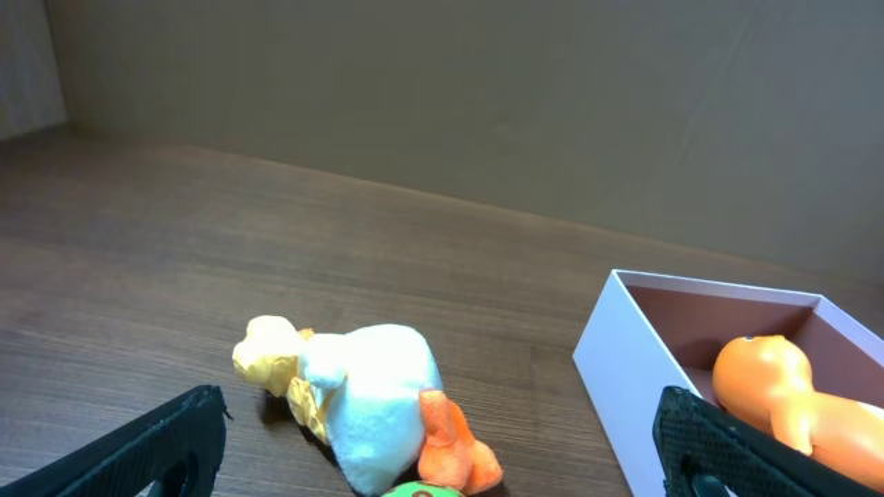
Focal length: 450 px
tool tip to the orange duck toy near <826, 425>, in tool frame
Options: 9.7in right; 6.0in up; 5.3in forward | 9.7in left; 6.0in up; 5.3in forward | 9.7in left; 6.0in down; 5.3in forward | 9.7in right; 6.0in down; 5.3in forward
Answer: 9.7in right; 6.0in down; 5.3in forward
